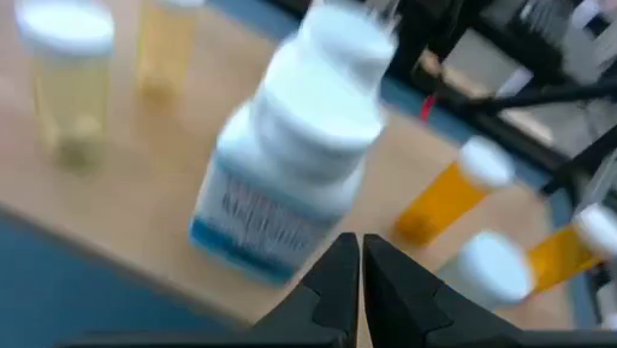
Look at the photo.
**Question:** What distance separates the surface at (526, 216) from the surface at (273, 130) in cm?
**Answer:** It comes to 23.6 centimeters.

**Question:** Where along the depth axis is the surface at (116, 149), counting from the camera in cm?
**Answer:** 17.1 centimeters from the camera.

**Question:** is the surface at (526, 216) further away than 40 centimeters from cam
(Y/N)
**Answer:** N.

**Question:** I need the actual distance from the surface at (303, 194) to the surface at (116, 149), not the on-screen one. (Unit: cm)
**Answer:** Roughly 9.6 centimeters.

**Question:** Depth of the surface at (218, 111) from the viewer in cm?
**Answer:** The depth is 21.2 centimeters.

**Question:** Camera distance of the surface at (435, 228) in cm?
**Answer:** Roughly 20.3 centimeters from the viewpoint.

